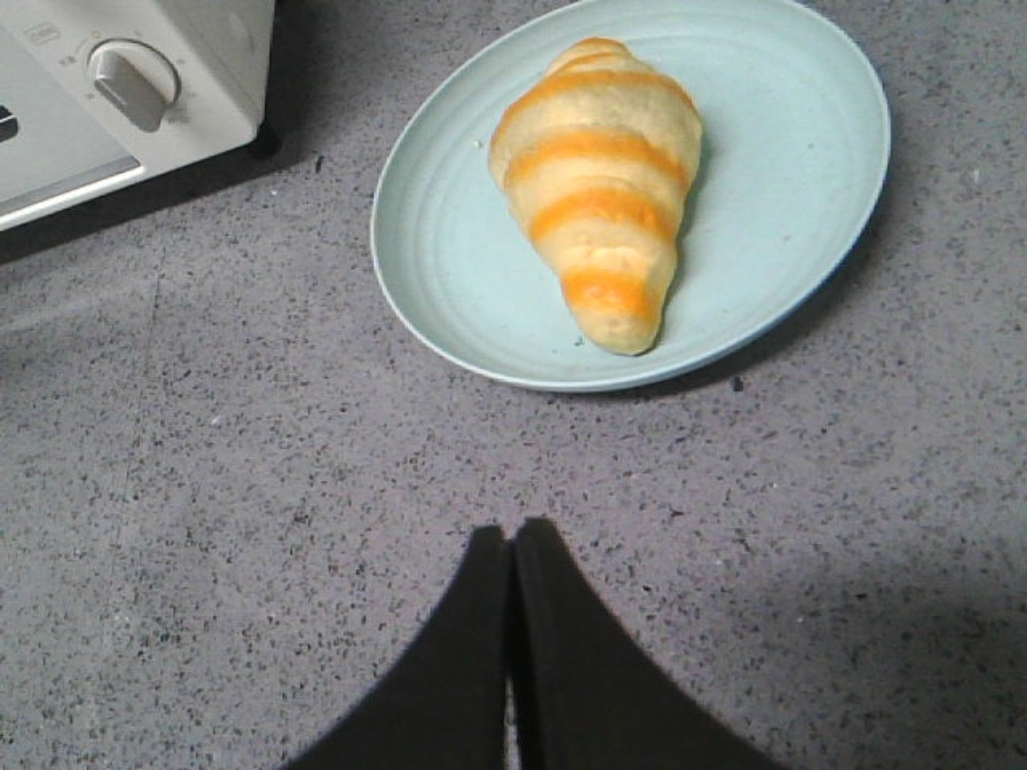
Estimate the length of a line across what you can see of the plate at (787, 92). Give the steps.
True size ≈ 19.5 cm
Opposite edges: (376, 195), (876, 195)
Size in pixels = 876 − 376 = 500 px
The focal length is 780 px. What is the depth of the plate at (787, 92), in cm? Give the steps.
Depth = focal length × true size ÷ size in pixels = 780 × 19.5 ÷ 500 = 30.4 cm
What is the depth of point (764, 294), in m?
0.274
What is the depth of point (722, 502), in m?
0.248
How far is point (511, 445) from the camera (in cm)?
28.4
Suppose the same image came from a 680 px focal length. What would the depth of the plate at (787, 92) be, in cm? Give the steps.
Depth = focal length × true size ÷ size in pixels = 680 × 19.5 ÷ 500 = 26.5 cm
